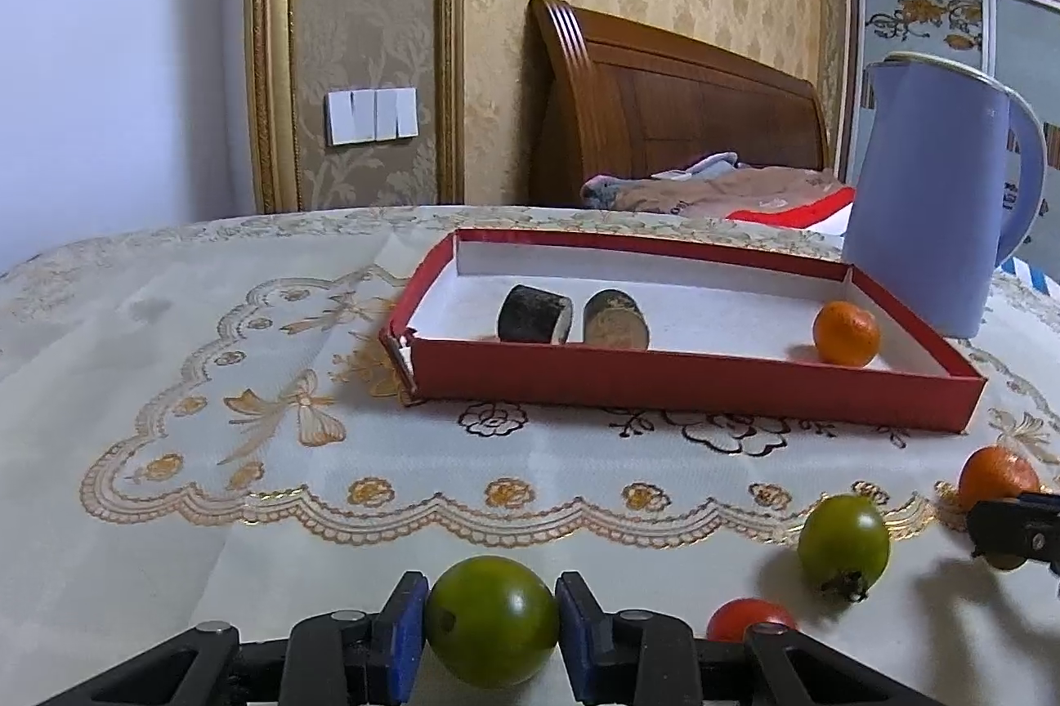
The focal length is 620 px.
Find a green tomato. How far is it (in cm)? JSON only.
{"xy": [494, 620], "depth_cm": 13.5}
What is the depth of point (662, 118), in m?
1.366
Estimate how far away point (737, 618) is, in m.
0.160
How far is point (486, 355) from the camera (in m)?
0.271
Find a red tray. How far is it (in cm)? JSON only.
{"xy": [694, 383], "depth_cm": 27.4}
